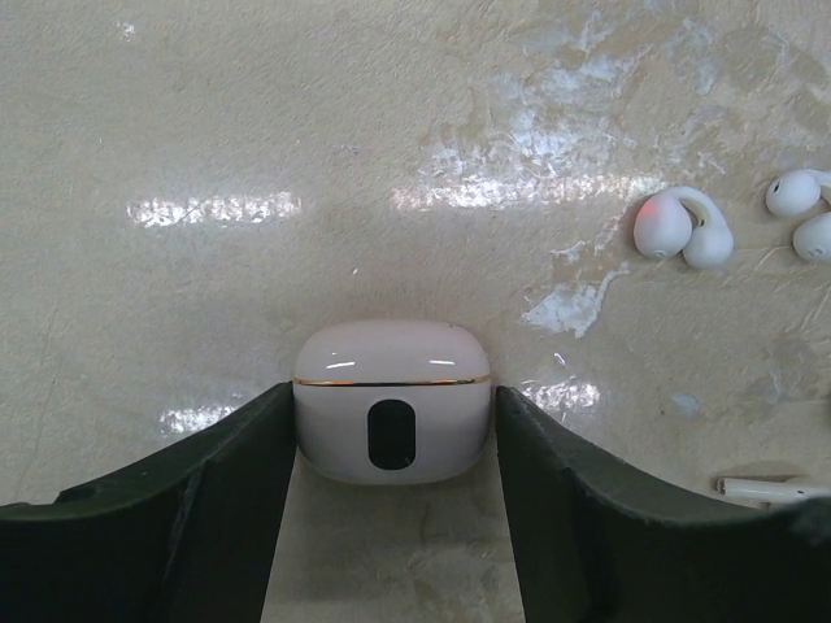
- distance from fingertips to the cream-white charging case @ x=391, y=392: 2 cm
